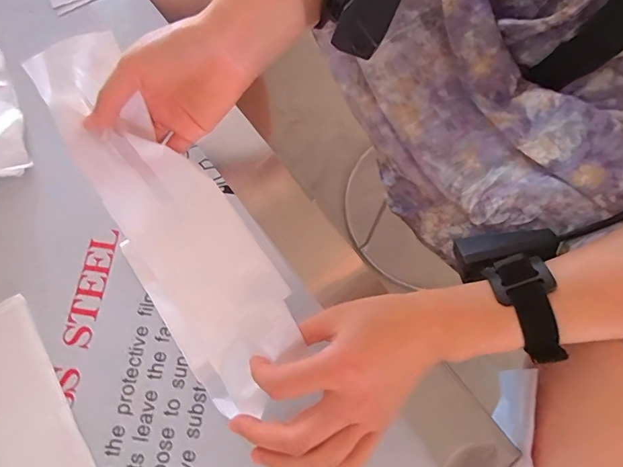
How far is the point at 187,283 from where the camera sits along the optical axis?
0.323 m

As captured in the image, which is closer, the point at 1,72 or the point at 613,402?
the point at 613,402

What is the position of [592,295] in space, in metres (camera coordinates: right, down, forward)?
(0.178, 0.040, 0.269)

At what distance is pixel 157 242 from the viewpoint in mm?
327

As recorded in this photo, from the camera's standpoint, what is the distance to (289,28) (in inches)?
11.59

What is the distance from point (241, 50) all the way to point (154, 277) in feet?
0.595

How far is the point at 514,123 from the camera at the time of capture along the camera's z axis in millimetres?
353

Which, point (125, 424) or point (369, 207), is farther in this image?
point (369, 207)

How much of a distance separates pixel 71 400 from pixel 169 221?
0.154m

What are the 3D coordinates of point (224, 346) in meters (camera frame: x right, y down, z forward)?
(-0.063, 0.081, 0.305)

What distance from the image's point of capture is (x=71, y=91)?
30.2 cm

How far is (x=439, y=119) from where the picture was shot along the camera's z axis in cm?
37.6

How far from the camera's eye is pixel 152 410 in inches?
12.50

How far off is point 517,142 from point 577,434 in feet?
0.718

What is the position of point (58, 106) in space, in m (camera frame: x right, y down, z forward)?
(-0.183, -0.092, 0.306)

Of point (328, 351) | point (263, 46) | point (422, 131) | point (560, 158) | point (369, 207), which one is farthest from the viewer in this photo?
point (369, 207)

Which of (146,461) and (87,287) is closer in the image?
(146,461)

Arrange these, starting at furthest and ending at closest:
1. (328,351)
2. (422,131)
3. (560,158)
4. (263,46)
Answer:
(422,131), (560,158), (263,46), (328,351)

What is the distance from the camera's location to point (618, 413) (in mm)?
277

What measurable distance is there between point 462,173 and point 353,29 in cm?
16.7

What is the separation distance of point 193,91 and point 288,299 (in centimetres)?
16.4

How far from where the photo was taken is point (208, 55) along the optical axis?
0.946 feet

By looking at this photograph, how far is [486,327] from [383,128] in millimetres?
205
